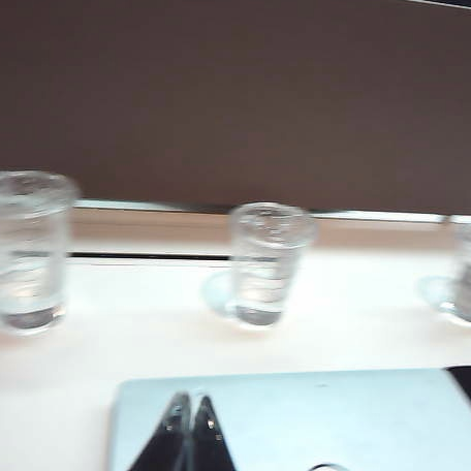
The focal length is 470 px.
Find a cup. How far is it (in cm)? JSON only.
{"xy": [21, 208], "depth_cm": 42.0}
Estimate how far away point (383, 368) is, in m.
0.502
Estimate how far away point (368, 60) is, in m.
0.652
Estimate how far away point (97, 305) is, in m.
0.536
